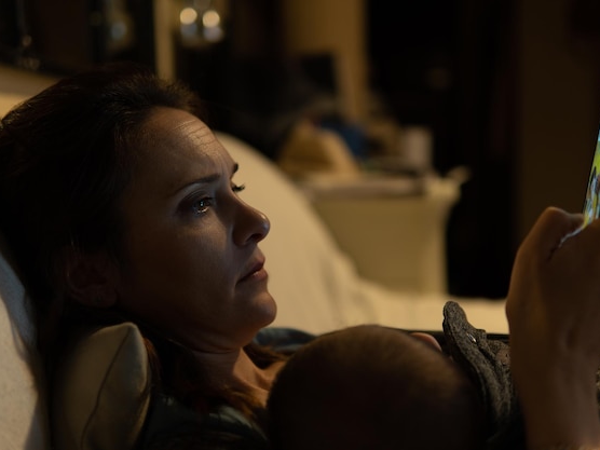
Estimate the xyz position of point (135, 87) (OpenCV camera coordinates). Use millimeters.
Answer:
(-196, -163, 947)

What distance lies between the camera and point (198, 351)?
901 millimetres

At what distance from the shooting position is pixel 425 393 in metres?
0.64

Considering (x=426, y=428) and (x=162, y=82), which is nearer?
(x=426, y=428)

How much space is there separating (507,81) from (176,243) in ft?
14.2

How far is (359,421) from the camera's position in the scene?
0.65 meters

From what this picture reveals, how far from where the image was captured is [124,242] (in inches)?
34.7

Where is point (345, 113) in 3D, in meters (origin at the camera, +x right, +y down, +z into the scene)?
(0.22, -0.53, 3.80)

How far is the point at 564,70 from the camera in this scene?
14.8 feet

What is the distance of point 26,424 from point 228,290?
9.8 inches

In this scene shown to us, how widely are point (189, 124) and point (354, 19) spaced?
3.84 metres

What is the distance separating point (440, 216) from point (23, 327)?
2082mm

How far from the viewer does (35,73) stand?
148 cm

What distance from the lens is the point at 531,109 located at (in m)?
4.62

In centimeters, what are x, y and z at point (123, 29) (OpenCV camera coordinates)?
(-45, -49, 201)

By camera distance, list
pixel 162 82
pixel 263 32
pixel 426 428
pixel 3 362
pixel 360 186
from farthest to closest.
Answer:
pixel 263 32 → pixel 360 186 → pixel 162 82 → pixel 3 362 → pixel 426 428

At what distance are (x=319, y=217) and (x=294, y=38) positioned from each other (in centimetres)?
204

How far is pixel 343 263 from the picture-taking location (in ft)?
6.72

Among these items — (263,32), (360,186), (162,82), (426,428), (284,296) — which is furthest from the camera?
(263,32)

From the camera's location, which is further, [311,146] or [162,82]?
[311,146]

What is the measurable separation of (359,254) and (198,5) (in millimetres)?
991

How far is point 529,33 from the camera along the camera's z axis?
461cm
